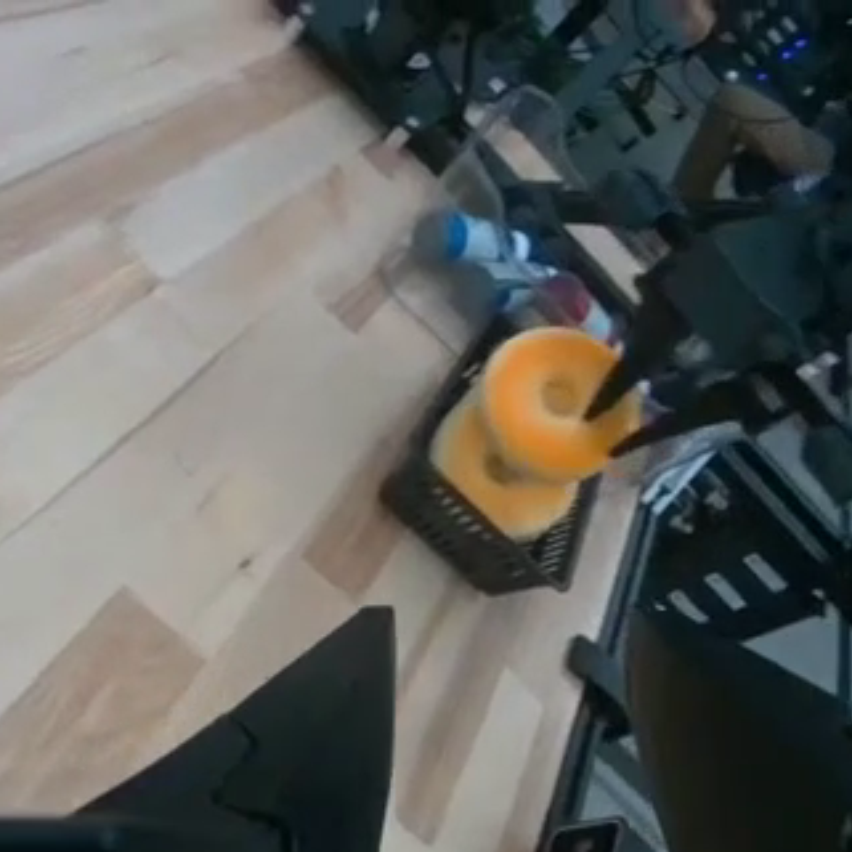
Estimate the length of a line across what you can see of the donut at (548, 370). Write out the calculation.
Physical span ≈ 8.2 cm
Edge pixels: (516, 335), (598, 472)
Span in pixels = √((598 - 516)² + (472 - 335)²) = 160 px
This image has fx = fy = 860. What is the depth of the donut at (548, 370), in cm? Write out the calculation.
Depth = focal length × physical span / span in pixels = 860 × 8.2 / 160 = 44.1 cm
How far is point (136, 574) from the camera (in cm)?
35.2
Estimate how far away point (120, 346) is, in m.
0.401
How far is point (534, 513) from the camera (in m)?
0.426
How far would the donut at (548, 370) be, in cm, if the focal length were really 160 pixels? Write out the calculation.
Depth = focal length × physical span / span in pixels = 160 × 8.2 / 160 = 8.2 cm
